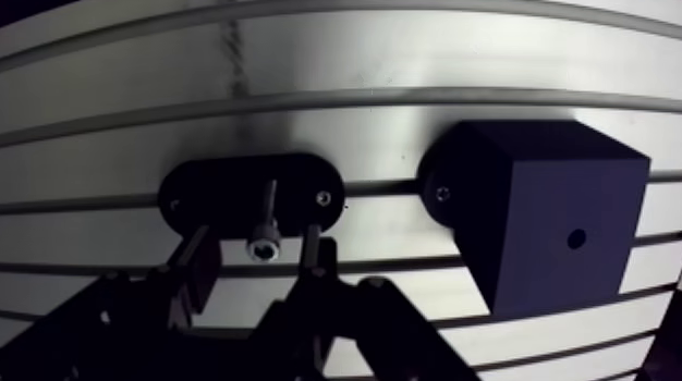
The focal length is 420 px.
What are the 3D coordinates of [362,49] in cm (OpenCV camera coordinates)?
(1.1, -7.1, 20.1)

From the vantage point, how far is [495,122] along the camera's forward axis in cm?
20.9

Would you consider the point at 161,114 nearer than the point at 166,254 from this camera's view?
Yes

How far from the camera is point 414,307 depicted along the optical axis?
11.5 centimetres

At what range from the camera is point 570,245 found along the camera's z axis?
0.165 metres

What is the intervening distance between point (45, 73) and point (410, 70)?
21.3 centimetres

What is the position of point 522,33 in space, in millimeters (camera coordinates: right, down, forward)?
(97, -84, 197)

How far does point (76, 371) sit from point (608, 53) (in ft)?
0.941

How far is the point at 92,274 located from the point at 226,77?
17.3 centimetres

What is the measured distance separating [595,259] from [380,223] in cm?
12.0

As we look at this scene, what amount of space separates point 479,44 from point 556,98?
5.9 cm

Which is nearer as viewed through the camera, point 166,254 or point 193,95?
point 193,95

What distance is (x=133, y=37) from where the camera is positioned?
0.194m

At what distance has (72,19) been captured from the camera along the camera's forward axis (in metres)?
0.187

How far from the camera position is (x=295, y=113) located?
21.3 centimetres

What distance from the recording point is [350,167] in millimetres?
224

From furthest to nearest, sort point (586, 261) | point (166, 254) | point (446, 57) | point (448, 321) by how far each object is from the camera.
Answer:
point (448, 321) > point (166, 254) > point (446, 57) > point (586, 261)

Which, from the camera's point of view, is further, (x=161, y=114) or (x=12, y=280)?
(x=12, y=280)

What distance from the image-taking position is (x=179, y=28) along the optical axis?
19.4cm

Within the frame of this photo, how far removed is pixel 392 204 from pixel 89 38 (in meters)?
0.201

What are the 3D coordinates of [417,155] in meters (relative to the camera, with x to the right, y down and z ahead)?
(0.041, -0.019, 0.222)

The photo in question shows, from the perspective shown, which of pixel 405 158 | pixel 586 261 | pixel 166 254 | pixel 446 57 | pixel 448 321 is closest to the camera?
pixel 586 261

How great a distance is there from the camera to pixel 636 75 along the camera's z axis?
203mm
